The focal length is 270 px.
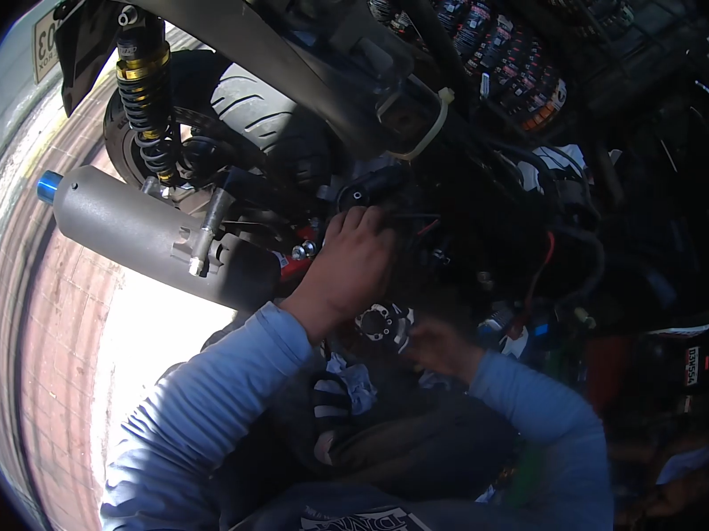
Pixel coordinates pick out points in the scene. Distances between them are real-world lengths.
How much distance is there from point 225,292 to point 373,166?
284 mm

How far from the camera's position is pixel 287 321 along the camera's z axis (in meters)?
0.24

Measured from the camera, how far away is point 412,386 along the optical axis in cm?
67.4

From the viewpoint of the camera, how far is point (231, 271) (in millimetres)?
352

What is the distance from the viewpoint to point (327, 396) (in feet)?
2.07

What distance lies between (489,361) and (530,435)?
0.458 feet

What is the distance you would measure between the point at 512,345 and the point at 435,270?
0.73 metres

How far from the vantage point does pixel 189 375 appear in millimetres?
200

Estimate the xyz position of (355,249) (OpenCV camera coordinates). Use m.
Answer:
(0.001, -0.016, 0.287)

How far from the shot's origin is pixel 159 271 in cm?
29.5

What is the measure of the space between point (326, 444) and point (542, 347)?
88.2 cm

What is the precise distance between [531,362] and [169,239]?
121.2cm

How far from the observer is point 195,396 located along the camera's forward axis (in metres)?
0.19

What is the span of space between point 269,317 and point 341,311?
0.07 metres

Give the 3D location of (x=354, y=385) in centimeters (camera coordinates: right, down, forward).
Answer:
(-0.1, 32.0, 68.1)

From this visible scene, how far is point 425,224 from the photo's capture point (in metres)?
0.38

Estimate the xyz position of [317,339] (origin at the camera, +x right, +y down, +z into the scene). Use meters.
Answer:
(-0.036, 0.073, 0.259)

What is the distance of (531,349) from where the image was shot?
34.47 inches
